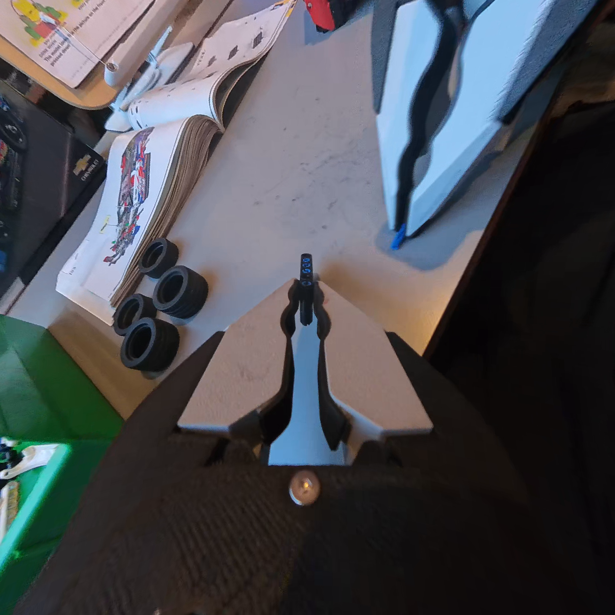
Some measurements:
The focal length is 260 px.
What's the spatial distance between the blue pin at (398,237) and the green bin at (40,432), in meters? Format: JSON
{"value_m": 0.241}
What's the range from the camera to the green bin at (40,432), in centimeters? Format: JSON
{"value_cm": 14.9}
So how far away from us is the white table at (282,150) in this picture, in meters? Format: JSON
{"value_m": 0.256}
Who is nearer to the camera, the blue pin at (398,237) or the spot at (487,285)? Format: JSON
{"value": "blue pin at (398,237)"}
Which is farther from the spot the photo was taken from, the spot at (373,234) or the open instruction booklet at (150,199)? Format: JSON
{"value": "open instruction booklet at (150,199)"}
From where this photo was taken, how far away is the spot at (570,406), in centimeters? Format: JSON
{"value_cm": 16.8}
